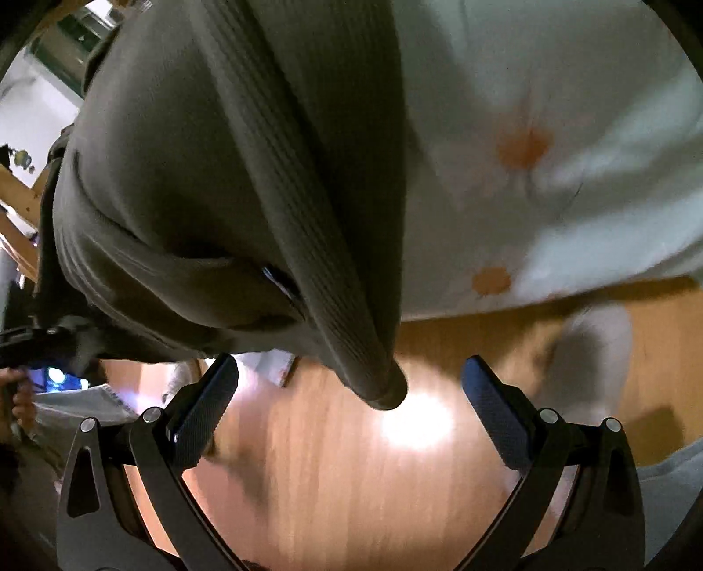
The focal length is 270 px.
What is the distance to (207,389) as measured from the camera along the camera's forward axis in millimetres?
80

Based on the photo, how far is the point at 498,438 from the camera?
7.2 centimetres

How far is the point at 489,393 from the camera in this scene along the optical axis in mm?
85

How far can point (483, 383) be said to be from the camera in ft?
0.296

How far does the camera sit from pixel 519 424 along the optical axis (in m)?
0.063

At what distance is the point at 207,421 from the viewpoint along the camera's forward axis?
7.6cm
